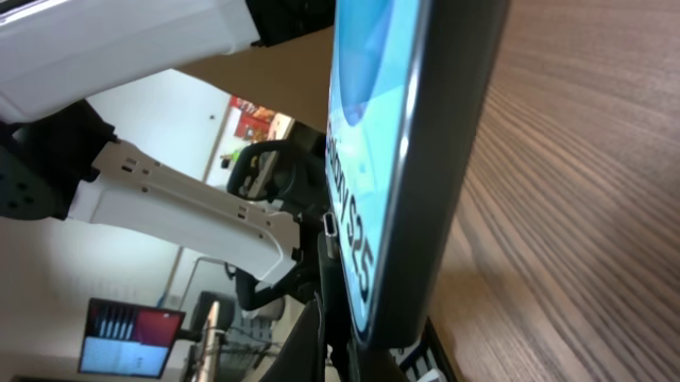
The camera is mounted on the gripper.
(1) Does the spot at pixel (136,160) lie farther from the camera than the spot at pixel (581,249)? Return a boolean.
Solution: true
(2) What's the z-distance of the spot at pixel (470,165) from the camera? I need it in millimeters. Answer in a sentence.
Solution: Looking through the camera, the spot at pixel (470,165) is about 395 mm away.
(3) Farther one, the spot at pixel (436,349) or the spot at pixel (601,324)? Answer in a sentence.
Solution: Of the spot at pixel (436,349) and the spot at pixel (601,324), the one sitting further away is the spot at pixel (436,349).
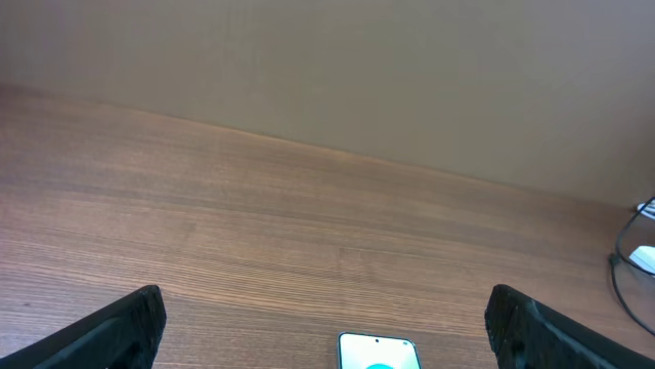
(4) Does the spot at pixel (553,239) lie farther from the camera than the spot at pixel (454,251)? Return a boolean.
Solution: true
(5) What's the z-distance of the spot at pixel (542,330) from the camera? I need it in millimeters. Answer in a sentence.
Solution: Looking through the camera, the spot at pixel (542,330) is about 72 mm away.
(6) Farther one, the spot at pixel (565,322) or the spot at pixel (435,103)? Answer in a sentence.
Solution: Of the spot at pixel (565,322) and the spot at pixel (435,103), the one sitting further away is the spot at pixel (435,103).
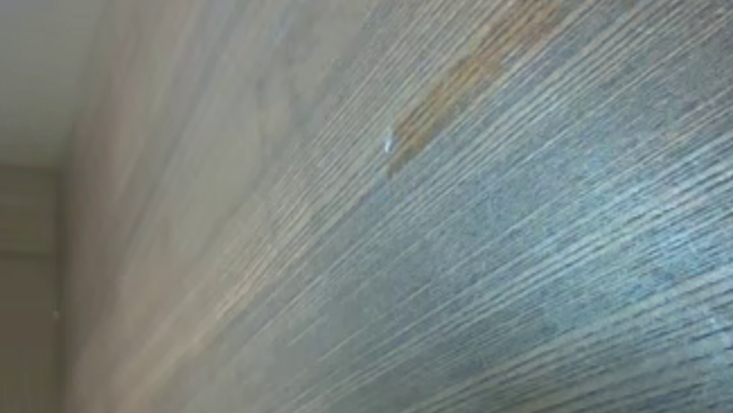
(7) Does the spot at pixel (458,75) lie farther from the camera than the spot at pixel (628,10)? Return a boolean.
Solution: true
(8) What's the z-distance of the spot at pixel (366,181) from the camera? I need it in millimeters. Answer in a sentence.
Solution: Looking through the camera, the spot at pixel (366,181) is about 269 mm away.
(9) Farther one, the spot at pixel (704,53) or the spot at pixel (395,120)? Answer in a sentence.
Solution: Of the spot at pixel (704,53) and the spot at pixel (395,120), the one sitting further away is the spot at pixel (395,120).
